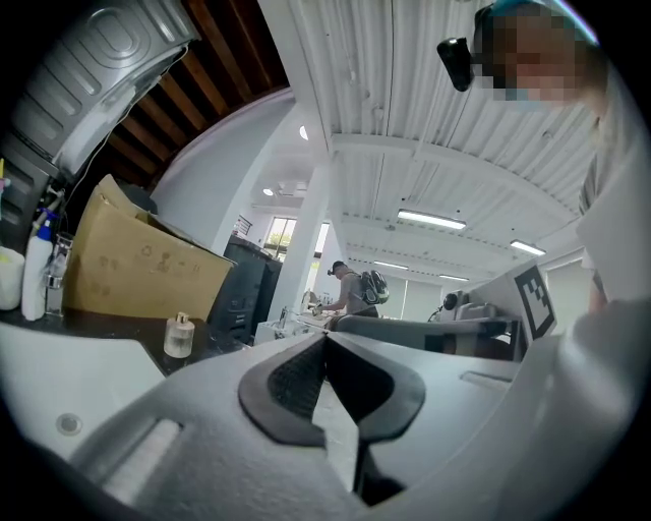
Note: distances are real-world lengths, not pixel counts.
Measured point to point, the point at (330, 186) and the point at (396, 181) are 1.07 m apart.
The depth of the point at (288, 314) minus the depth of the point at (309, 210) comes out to -0.58 m.
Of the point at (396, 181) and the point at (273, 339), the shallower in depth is the point at (273, 339).
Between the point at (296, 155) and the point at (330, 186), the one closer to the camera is the point at (330, 186).
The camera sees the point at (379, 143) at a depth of 1.44 m.
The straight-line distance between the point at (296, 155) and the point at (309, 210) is 1.51 m.
